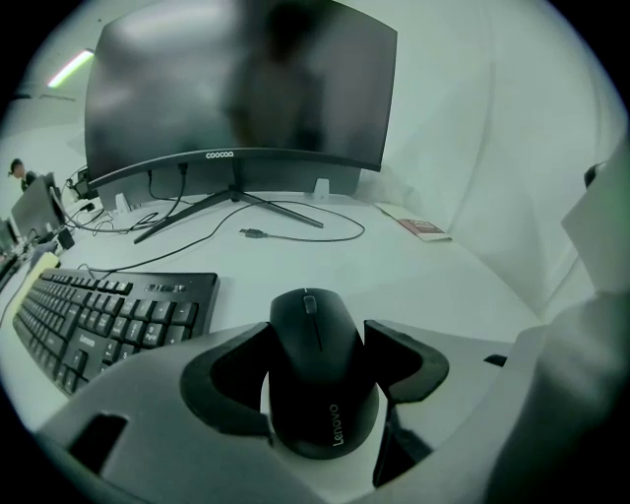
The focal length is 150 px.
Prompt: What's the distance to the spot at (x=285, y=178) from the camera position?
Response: Approximately 33.3 centimetres

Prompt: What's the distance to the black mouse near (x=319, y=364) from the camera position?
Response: Approximately 7.7 centimetres

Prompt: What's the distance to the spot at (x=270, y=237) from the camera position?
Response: Approximately 20.5 centimetres

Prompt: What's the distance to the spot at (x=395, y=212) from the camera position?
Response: Approximately 37.7 centimetres

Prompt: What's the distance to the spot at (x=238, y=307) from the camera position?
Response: Approximately 11.5 centimetres

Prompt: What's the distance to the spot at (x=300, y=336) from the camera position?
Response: Approximately 9.4 centimetres

